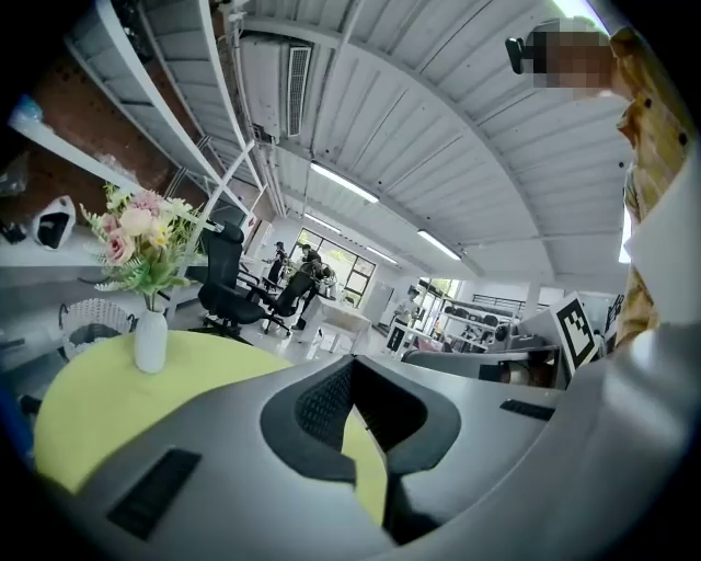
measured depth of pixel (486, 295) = 3.93 m
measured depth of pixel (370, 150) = 2.14 m
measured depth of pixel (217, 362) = 0.32 m
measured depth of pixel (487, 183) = 1.76 m
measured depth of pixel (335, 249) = 4.77 m
